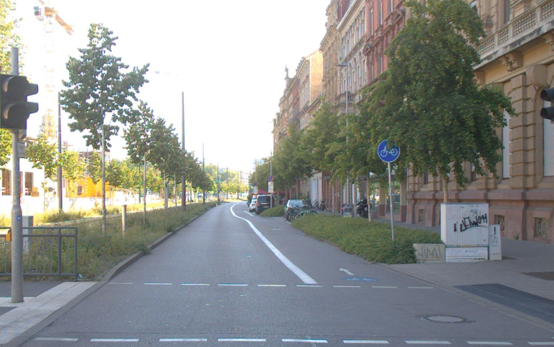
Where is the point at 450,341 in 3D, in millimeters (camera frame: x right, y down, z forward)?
(1933, 1785, 7404)

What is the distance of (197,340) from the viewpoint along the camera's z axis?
722cm

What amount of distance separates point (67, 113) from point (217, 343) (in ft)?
42.5

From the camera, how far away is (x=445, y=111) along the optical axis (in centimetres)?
1765

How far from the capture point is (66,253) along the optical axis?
13834 millimetres

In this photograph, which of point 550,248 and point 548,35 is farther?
point 548,35

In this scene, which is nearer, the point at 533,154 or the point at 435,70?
the point at 435,70

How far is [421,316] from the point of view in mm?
9158

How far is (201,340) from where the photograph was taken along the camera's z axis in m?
7.23

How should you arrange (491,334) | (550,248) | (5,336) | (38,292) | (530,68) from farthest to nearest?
(530,68), (550,248), (38,292), (491,334), (5,336)

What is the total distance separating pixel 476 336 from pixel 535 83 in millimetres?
16241

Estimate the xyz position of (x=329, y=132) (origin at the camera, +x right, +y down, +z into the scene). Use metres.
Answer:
(3.06, -2.28, 39.10)

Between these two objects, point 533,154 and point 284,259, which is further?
point 533,154

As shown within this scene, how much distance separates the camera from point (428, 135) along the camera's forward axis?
1760 cm

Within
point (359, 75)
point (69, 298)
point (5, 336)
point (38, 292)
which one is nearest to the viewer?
point (5, 336)

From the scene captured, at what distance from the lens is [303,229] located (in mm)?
34196

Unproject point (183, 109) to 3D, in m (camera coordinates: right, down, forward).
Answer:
(-7.69, -5.02, 53.91)

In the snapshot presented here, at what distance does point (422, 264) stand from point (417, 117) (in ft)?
14.3

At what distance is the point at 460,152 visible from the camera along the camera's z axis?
1788 cm

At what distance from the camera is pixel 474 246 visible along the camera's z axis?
684 inches

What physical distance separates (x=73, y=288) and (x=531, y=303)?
24.4 feet

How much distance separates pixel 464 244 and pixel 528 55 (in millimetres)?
8699

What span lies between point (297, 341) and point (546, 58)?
17458 millimetres
